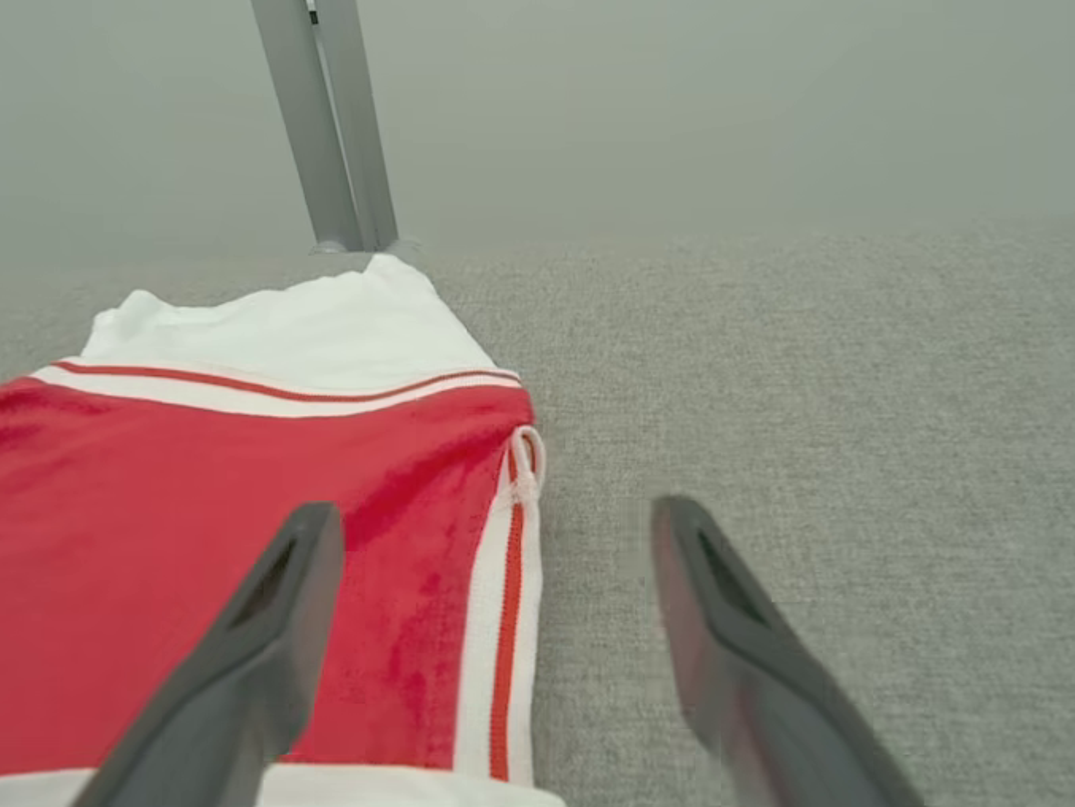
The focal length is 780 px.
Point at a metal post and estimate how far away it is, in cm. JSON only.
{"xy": [316, 67], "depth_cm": 58.3}
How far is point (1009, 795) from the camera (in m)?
0.140
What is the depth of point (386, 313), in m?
0.285
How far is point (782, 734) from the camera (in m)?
0.072
